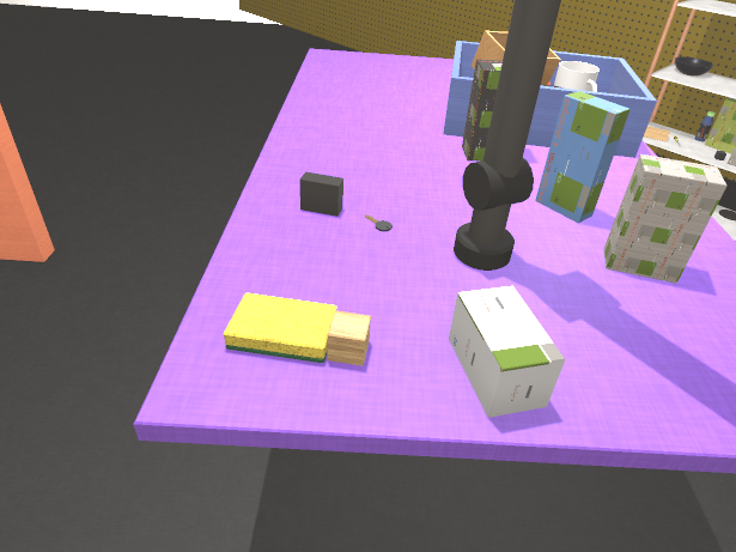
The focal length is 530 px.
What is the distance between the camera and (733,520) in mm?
1274

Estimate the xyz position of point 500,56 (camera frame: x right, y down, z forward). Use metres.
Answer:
(0.276, -0.453, 1.084)

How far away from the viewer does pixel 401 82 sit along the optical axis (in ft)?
4.539

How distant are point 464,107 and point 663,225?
0.510 m

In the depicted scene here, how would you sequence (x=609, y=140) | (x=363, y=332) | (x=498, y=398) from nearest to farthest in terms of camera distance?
(x=498, y=398), (x=363, y=332), (x=609, y=140)

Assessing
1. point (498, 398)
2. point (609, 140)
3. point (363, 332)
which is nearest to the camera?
point (498, 398)

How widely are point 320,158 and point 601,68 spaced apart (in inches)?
29.57

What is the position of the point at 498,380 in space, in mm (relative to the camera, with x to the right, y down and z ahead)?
(127, 101, 512)

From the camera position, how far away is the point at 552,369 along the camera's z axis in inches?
20.53

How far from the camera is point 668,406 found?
0.570 metres

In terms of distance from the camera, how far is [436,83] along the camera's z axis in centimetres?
139.2

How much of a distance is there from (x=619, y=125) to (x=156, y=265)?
1.646m

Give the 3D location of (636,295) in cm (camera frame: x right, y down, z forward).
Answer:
(36.9, 2.6, 72.1)

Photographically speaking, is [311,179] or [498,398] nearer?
[498,398]

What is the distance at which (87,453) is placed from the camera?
52.82 inches

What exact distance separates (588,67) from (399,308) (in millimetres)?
896

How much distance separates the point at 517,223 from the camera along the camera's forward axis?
2.801 feet

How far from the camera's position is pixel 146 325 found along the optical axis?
5.589 feet

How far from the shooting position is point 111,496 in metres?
1.257

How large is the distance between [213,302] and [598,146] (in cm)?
59.7

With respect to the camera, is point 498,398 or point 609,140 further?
point 609,140

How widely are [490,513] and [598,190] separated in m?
0.818
